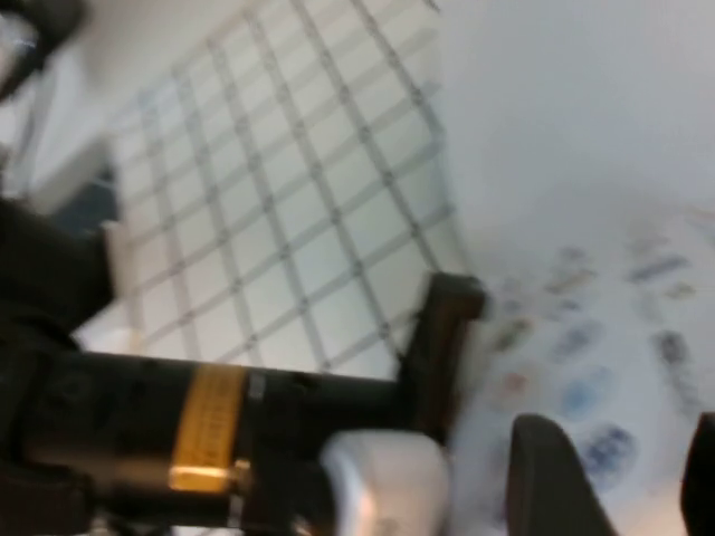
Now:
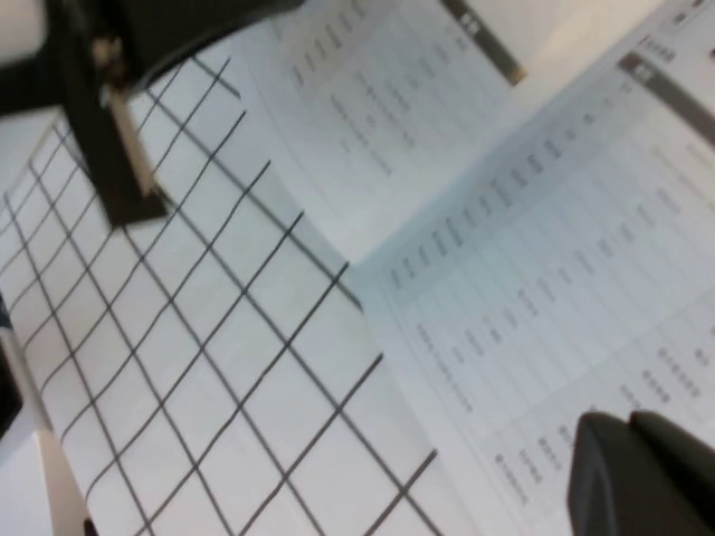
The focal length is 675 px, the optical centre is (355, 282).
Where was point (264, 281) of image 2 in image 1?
[382, 267]
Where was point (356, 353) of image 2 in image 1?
hidden
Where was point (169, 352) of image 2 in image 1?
[275, 298]
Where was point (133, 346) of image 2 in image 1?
[240, 281]
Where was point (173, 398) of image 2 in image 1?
[271, 340]
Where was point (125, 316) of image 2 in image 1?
[238, 250]
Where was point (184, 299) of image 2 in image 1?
[300, 256]
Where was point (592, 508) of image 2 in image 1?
on the gripper
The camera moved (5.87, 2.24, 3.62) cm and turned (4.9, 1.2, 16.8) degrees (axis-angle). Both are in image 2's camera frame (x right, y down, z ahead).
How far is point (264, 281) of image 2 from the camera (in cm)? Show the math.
In image 1: (382, 267)
Lens distortion: small
Corrected for the turn = (382, 267) rotated by (-4.9, -1.2, -16.8) degrees = (371, 319)
Parallax in x = 371 - 264 = 107 px
Pixels from centre = 371 - 355 = 16 px
Depth = (focal length · move right - pixels from centre · move ahead) / parallax = (675 · 5.87 - 16 · 3.62) / 107 = (3962.25 - 57.92) / 107 = 3904.33 / 107 = 36.5 cm
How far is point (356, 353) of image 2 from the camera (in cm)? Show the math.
In image 1: hidden, so can't triangulate
Depth by eye ≈ 30.9 cm
